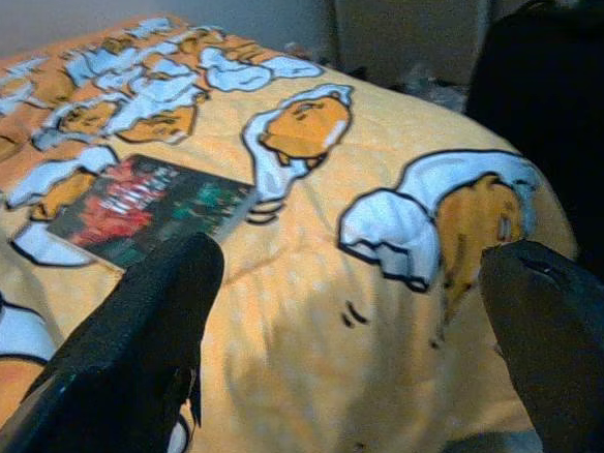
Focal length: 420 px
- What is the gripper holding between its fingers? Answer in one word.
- Nothing
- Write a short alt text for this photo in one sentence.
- A dark book with red and green artwork lies on a yellow-orange bedspread printed with cartoon egg characters, with black gripper fingers in the foreground.
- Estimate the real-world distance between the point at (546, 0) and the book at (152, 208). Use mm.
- 829mm
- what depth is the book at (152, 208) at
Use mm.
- 472mm
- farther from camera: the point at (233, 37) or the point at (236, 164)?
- the point at (233, 37)
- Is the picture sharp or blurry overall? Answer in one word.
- Blurry
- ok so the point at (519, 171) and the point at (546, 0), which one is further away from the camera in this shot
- the point at (546, 0)
